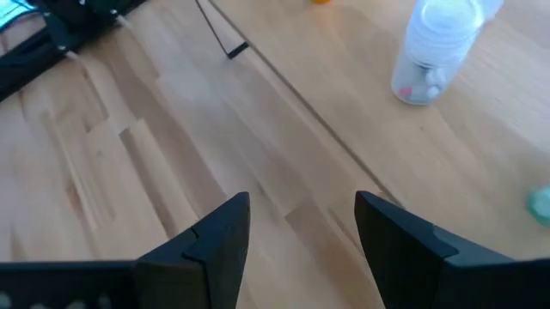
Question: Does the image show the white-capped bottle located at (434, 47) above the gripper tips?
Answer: yes

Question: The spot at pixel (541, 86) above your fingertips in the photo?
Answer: yes

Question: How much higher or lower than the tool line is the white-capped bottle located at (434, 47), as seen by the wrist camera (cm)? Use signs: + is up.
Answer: +5.8

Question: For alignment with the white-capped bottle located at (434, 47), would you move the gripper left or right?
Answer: right

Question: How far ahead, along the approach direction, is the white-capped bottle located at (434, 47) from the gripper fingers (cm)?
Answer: 5.3

